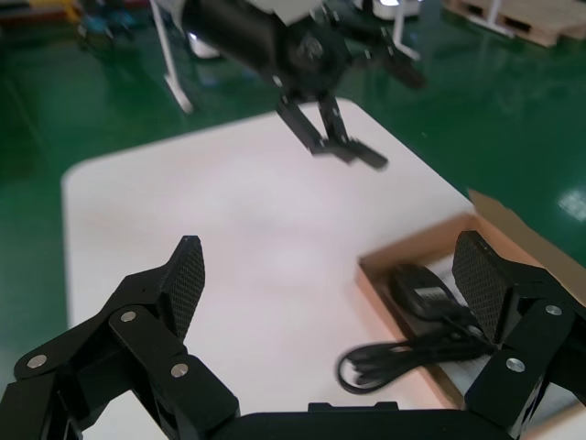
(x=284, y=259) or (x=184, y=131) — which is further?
(x=184, y=131)

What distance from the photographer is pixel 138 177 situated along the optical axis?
672mm

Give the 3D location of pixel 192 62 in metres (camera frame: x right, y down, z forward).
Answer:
(-0.678, -1.063, 2.723)

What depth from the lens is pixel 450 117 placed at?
2095 mm

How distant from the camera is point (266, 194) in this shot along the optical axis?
0.64 meters

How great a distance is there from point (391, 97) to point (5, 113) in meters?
2.18

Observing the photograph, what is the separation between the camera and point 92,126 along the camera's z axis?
2.15 meters

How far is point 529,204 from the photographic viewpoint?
1.61 meters

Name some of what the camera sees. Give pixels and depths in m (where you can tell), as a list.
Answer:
- shallow brown cardboard box (388, 294): 0.479 m
- black mouse (424, 291): 0.452 m
- black cable (397, 353)

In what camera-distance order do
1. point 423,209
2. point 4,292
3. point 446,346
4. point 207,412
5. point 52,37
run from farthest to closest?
point 52,37 > point 4,292 > point 423,209 > point 446,346 > point 207,412

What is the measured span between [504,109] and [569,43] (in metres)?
1.21

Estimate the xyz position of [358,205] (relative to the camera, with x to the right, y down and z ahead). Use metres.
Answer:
(0.102, -0.022, 0.618)

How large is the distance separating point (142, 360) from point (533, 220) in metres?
1.77

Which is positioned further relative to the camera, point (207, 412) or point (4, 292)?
point (4, 292)

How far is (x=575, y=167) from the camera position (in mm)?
1779

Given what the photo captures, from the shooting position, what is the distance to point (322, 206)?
2.023ft

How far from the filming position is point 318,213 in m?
0.60

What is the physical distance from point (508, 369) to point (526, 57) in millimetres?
3188
